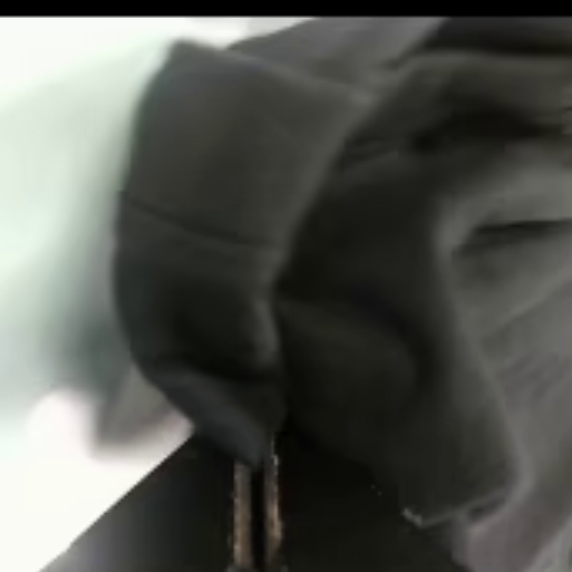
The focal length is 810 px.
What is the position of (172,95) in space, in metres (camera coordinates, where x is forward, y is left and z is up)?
(0.143, 0.020, 0.034)

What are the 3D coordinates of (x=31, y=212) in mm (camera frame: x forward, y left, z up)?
(136, 43, 13)

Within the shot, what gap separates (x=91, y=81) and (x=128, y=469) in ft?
0.297

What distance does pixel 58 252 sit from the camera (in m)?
0.144

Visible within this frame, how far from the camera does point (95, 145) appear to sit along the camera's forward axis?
5.52 inches

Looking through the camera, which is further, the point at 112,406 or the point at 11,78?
the point at 112,406

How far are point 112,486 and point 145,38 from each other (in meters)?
0.100

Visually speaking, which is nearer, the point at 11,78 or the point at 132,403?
the point at 11,78

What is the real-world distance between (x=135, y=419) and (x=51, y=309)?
0.131 ft

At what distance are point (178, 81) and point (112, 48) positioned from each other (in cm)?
1.3

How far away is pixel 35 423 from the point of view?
0.516 feet

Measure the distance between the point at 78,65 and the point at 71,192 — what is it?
0.87 inches

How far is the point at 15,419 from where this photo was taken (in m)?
0.152

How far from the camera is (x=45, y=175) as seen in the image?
0.445ft

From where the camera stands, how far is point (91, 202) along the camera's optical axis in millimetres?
145

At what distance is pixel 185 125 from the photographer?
0.470ft

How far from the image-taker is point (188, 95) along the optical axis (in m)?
0.143

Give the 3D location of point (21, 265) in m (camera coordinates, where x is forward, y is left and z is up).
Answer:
(0.139, 0.046, 0.004)

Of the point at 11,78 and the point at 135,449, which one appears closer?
the point at 11,78

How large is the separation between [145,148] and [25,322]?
0.038 meters

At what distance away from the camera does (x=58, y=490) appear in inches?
6.74
